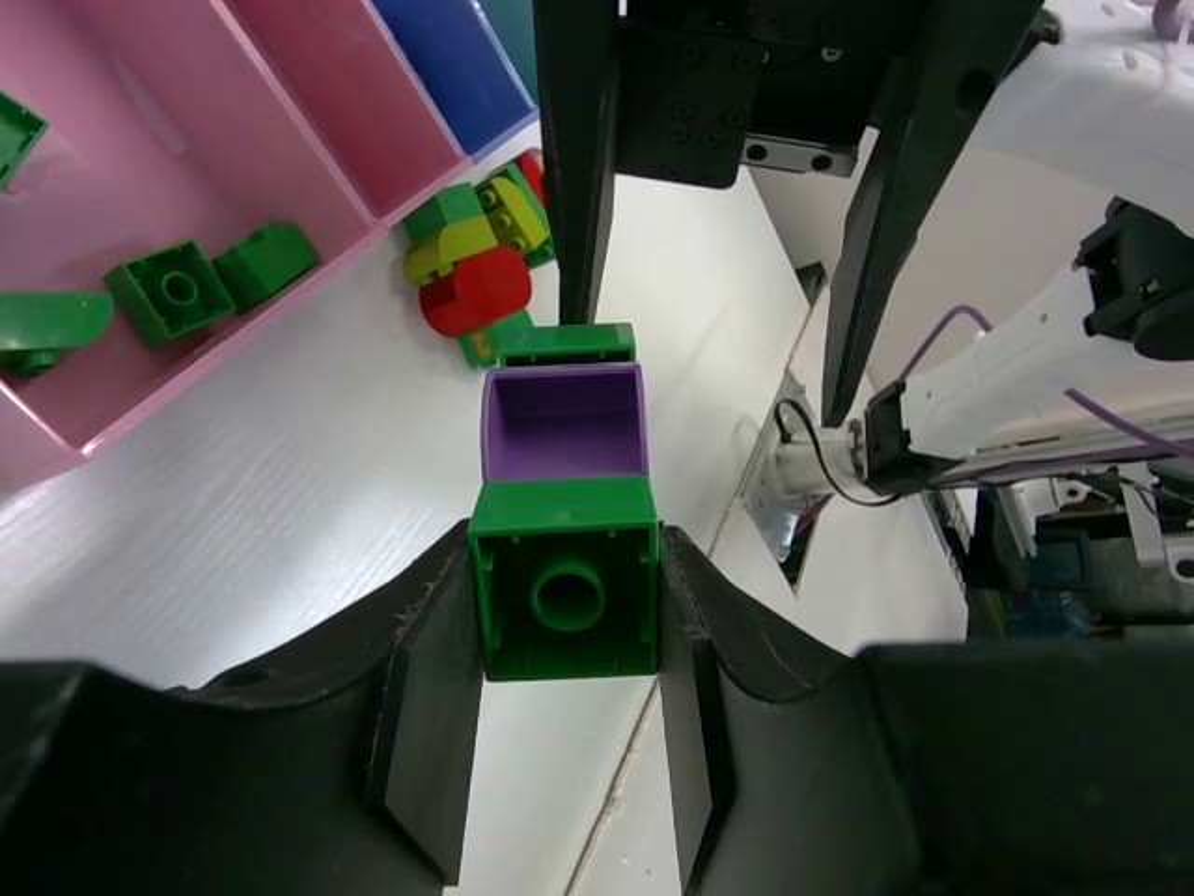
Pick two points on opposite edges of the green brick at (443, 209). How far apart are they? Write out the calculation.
True span ~ 4.4 cm
Edges: (403, 226), (476, 197)
Span in pixels = sqrt((476 - 403)**2 + (226 - 197)**2) = 79 px
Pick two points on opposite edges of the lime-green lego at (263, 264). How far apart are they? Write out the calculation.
True span ~ 3.9 cm
Edges: (226, 289), (304, 237)
Span in pixels = sqrt((304 - 226)**2 + (289 - 237)**2) = 94 px
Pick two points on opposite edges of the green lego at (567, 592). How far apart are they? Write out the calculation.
True span ~ 3.5 cm
Edges: (563, 481), (571, 677)
Span in pixels = sqrt((571 - 563)**2 + (677 - 481)**2) = 196 px
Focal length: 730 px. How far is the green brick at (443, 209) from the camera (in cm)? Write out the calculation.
Depth = focal length * true span / span in pixels = 730 * 4.4 / 79 = 40.7 cm
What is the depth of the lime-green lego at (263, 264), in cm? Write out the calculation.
Depth = focal length * true span / span in pixels = 730 * 3.9 / 94 = 30.3 cm
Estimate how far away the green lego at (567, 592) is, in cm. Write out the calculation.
Depth = focal length * true span / span in pixels = 730 * 3.5 / 196 = 13.0 cm
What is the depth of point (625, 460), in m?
0.145
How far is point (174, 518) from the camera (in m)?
0.290
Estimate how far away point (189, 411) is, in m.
0.302
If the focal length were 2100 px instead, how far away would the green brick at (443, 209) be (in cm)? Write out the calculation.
Depth = focal length * true span / span in pixels = 2100 * 4.4 / 79 = 117.0 cm
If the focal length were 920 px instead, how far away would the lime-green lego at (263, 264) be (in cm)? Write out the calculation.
Depth = focal length * true span / span in pixels = 920 * 3.9 / 94 = 38.2 cm
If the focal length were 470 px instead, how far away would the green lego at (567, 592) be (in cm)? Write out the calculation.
Depth = focal length * true span / span in pixels = 470 * 3.5 / 196 = 8.4 cm
